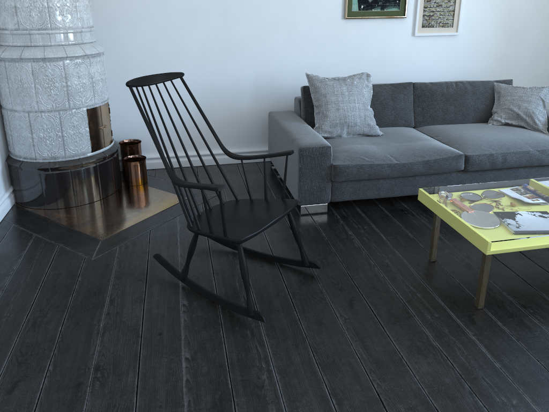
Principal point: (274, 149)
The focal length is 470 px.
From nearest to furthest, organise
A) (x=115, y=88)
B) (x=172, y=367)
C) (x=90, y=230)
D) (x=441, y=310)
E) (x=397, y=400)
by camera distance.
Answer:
(x=397, y=400), (x=172, y=367), (x=441, y=310), (x=90, y=230), (x=115, y=88)

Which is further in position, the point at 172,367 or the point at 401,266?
the point at 401,266

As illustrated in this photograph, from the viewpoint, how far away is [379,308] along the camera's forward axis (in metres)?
2.21

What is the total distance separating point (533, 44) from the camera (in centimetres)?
442

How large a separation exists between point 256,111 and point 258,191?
0.82 m

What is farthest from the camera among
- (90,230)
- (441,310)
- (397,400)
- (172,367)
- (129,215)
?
(129,215)

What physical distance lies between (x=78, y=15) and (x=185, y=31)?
88cm

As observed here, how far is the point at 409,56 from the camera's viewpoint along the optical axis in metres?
4.19

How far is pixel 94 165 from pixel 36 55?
0.81 metres

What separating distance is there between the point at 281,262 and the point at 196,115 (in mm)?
1793

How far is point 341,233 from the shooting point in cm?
291

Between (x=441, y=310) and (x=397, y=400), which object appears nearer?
(x=397, y=400)

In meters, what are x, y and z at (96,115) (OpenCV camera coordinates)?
(-1.24, -0.24, 3.28)

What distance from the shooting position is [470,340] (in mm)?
2001

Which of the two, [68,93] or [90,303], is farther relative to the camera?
[68,93]

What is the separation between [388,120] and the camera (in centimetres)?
384

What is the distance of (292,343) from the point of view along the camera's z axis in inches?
78.1

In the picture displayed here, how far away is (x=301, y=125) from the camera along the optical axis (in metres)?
3.48

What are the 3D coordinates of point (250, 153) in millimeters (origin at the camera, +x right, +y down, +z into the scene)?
(-214, 30, 4142)

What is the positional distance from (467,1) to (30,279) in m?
3.95

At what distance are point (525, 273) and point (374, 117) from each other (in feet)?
5.53

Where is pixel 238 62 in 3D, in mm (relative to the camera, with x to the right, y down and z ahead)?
(-295, -720, 3900)

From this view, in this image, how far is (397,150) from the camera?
3.29 m
